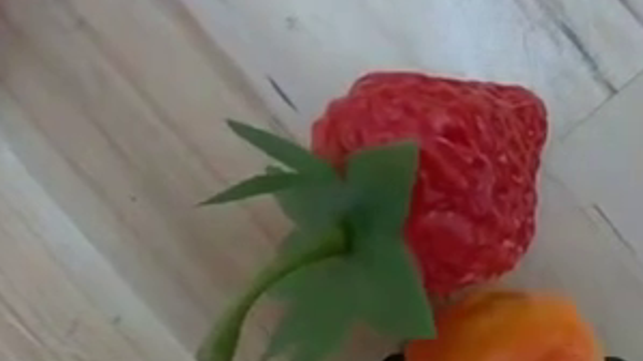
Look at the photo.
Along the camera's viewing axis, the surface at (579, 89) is 106 mm out.
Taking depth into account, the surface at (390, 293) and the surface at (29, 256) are 61 mm apart.
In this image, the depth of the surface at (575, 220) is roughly 106 mm.
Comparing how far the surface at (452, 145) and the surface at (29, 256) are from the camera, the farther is the surface at (29, 256).
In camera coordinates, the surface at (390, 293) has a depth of 84 mm.
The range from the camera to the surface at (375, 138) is 85 mm.
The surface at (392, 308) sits 84 mm from the camera.
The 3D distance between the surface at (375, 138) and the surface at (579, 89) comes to 40 mm.
